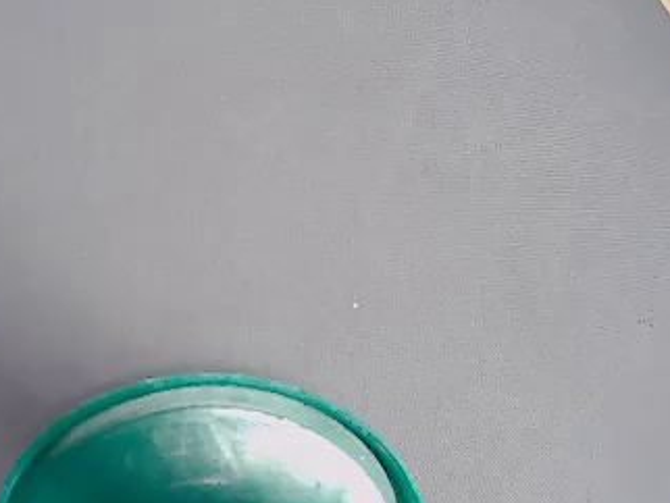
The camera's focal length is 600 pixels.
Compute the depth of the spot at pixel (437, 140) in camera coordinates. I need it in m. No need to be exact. 0.12 m
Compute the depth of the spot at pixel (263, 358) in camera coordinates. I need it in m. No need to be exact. 0.10 m
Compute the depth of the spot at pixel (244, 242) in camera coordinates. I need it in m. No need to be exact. 0.11 m
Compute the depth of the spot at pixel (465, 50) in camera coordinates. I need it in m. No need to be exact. 0.12 m
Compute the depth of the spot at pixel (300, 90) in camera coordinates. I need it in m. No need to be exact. 0.11 m
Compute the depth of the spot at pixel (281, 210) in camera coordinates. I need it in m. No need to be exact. 0.11 m
